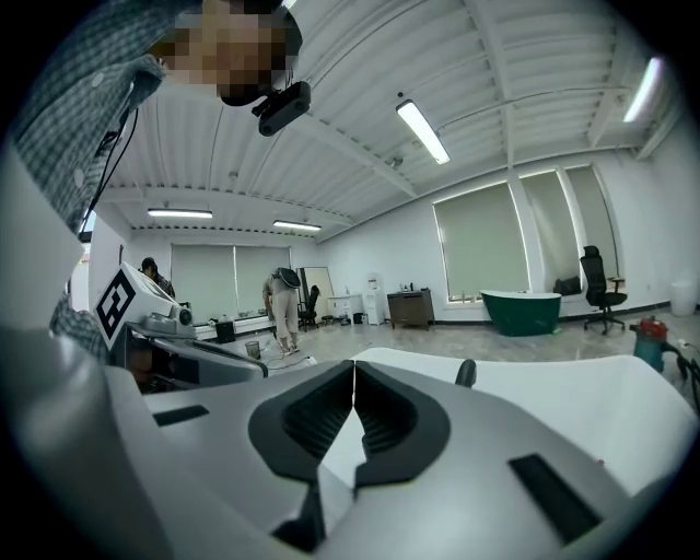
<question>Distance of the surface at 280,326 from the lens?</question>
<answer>It's roughly 97.9 in from the lens.</answer>
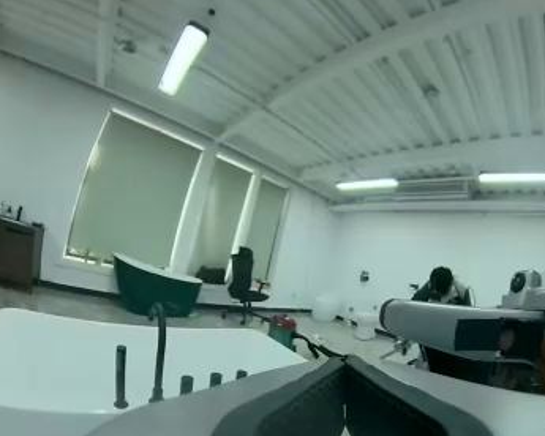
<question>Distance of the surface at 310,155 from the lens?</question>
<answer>It's roughly 165.0 in from the lens.</answer>
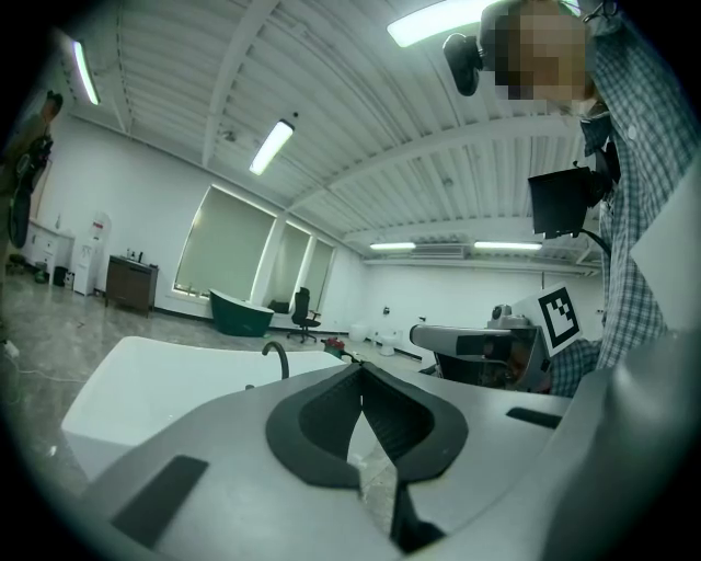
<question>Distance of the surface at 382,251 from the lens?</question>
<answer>It's roughly 202.9 in from the lens.</answer>
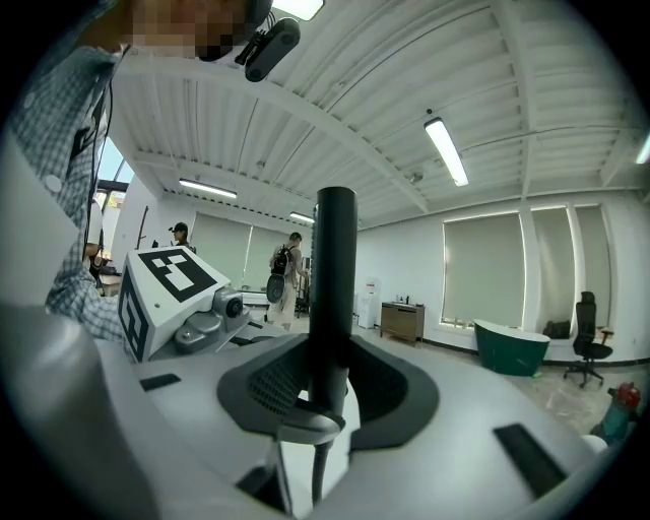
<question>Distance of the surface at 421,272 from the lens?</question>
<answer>It's roughly 124.4 in from the lens.</answer>
